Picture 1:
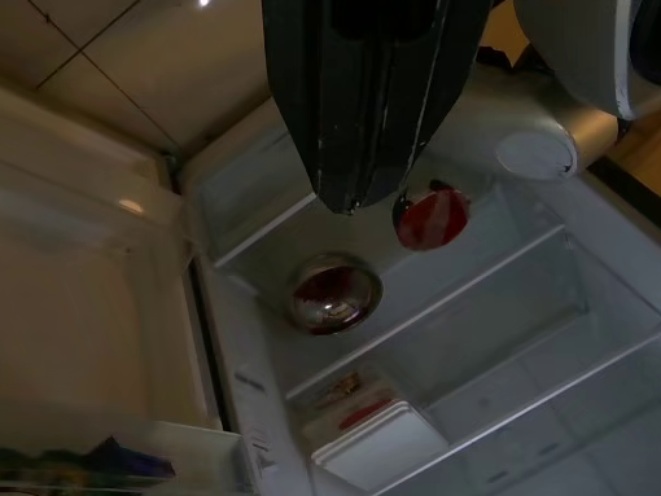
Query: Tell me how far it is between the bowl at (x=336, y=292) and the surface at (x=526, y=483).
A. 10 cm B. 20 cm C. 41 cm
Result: C
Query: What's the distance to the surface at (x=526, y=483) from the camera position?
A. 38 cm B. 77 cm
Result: B
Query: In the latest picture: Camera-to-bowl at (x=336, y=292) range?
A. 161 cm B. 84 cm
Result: B
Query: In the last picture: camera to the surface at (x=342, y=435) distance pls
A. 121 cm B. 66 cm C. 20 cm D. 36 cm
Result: B
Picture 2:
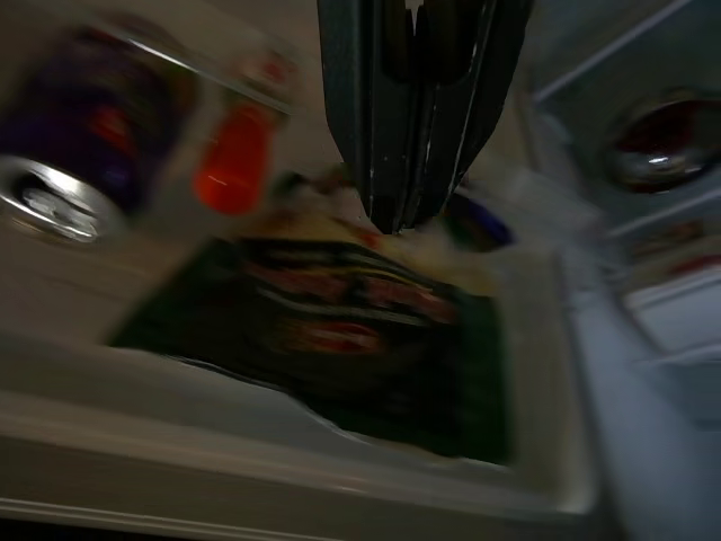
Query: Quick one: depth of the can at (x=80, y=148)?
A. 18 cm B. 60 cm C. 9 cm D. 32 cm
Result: A
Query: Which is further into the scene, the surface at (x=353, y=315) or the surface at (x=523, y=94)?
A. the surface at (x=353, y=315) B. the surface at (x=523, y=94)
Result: B
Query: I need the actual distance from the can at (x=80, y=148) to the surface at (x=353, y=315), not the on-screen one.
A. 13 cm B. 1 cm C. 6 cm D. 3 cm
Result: A
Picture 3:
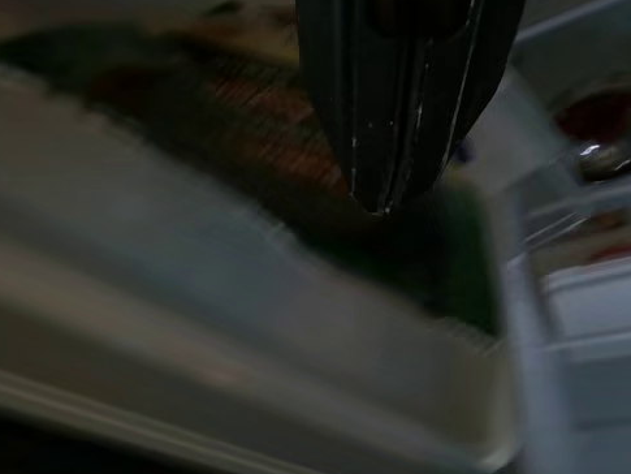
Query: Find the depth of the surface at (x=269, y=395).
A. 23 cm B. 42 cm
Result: A
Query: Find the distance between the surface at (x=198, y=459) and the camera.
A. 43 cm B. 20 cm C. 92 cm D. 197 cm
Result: B
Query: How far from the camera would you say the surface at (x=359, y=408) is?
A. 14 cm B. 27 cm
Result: B
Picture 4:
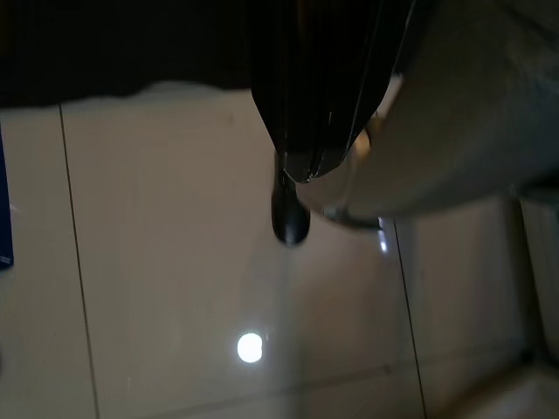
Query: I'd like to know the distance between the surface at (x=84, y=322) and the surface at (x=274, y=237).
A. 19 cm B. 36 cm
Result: B
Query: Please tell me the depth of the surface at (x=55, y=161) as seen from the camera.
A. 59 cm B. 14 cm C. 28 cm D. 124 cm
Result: A
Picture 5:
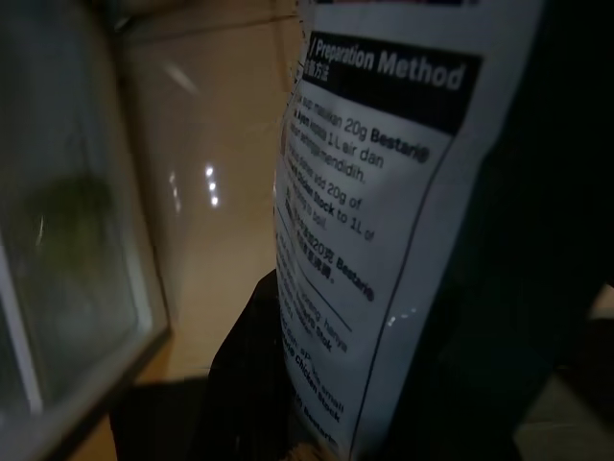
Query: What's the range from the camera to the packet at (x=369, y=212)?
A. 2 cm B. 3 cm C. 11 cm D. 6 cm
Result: D
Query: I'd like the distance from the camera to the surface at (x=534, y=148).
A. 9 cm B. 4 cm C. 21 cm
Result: B
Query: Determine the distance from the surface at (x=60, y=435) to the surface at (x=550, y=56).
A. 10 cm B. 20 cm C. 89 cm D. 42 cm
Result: D
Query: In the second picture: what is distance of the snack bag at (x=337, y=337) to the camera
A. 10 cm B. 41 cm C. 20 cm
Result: C
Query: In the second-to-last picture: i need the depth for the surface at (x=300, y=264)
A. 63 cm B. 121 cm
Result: A
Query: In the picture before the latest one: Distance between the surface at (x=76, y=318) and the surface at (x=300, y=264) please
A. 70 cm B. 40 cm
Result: B
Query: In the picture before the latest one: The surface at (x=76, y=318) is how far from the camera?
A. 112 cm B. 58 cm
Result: B
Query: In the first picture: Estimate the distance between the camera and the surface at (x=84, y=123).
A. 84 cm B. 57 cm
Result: A
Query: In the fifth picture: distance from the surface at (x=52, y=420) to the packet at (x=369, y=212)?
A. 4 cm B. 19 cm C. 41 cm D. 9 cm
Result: C
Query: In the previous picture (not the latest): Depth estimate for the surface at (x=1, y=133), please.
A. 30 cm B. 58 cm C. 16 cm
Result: B
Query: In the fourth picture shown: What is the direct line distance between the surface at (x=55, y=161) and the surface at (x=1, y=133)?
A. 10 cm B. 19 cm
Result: A
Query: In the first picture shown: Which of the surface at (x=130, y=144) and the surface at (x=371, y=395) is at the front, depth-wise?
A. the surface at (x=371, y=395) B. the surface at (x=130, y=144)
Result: A
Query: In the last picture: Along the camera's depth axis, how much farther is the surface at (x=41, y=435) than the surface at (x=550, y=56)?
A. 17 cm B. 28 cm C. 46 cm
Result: B
